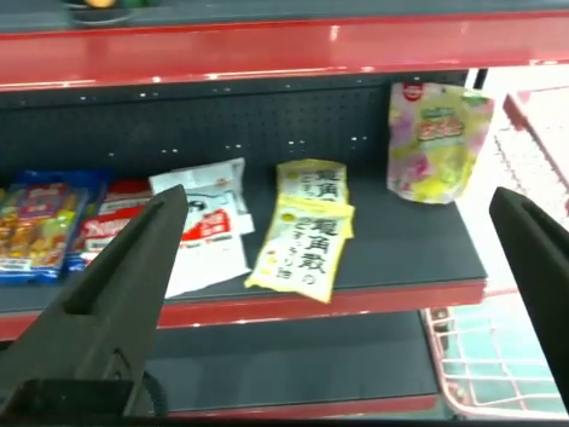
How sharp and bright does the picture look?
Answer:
It is a bit blurry, and the right side is very bright and washed out.
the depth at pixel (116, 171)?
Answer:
~79.8 centimetres.
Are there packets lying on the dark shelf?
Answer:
Yes, there are.
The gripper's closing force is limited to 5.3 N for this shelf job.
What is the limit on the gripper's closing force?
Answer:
The closing force is limited to 5.3 N.
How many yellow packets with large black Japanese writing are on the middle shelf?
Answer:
Two packets.
